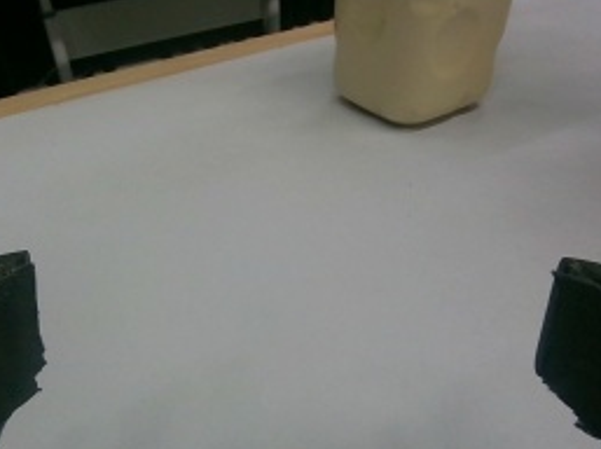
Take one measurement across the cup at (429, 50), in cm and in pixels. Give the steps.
Physical span ≈ 9.7 cm
Endpoints: (335, 50), (496, 50)
Apparent span = 496 - 335 = 161 px
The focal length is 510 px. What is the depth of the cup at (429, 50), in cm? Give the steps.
Depth = focal length · physical span / apparent span = 510 · 9.7 / 161 = 30.7 cm
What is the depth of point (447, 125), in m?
0.321
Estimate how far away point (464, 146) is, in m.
0.300
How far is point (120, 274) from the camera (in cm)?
23.2
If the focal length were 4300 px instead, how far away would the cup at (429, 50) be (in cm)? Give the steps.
Depth = focal length · physical span / apparent span = 4300 · 9.7 / 161 = 259.1 cm
